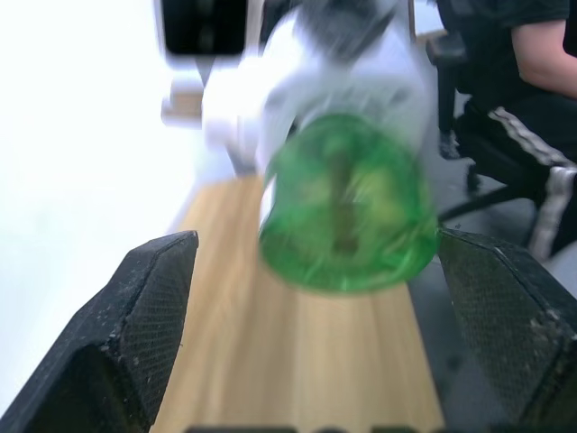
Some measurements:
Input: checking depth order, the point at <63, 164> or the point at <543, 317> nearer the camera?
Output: the point at <543, 317>
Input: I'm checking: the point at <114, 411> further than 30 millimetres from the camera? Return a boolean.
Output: true
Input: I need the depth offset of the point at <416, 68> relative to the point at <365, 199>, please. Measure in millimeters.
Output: 22 millimetres
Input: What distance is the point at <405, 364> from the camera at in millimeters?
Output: 259 millimetres
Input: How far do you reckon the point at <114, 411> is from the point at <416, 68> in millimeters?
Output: 119 millimetres
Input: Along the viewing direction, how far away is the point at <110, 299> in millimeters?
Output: 65 millimetres
